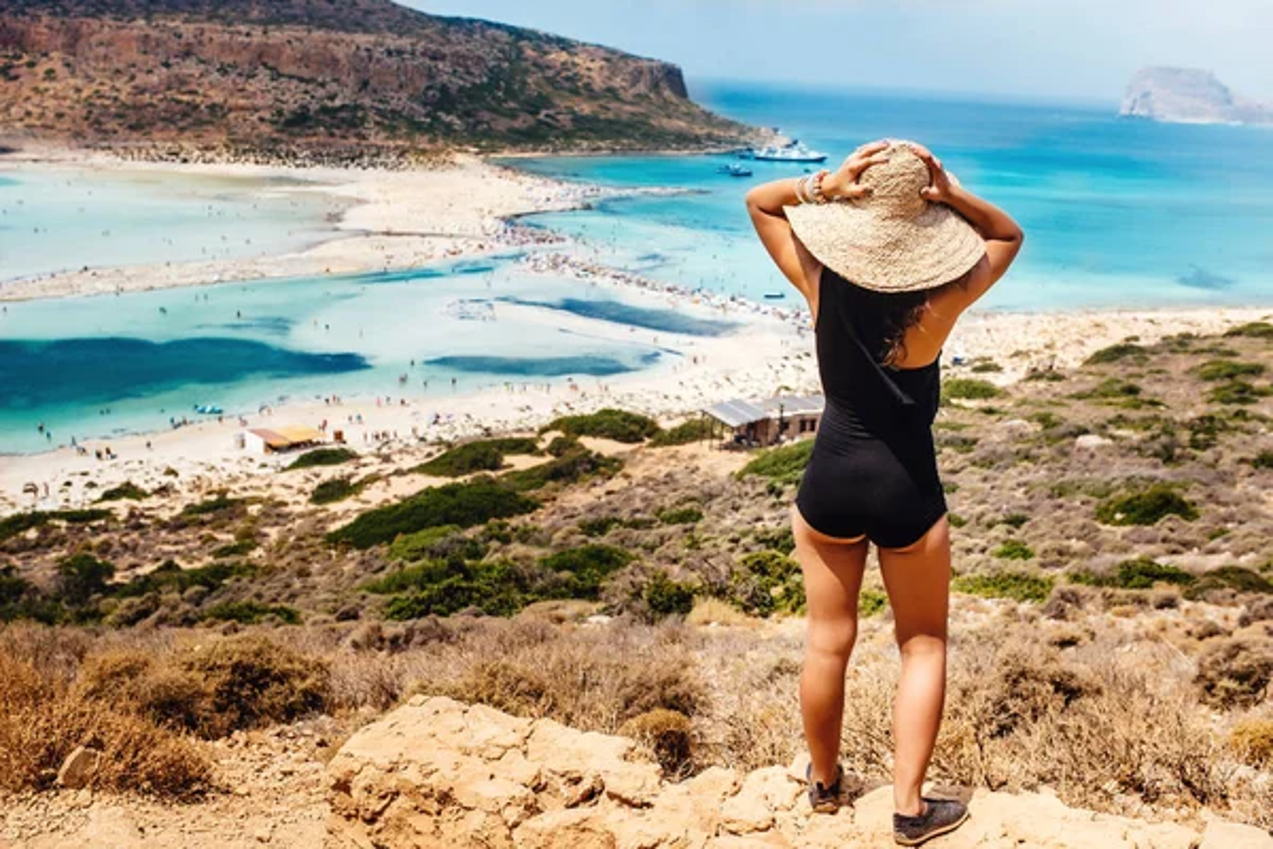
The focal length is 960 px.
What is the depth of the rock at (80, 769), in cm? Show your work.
Edges: (88, 746), (68, 788)
Physical span ≈ 16.2 cm
Span in the image = √((88 - 68)² + (788 - 746)²) = 47 px
Distance from the camera = focal length × physical span / span in the image = 960 × 16.2 / 47 = 330.9 cm
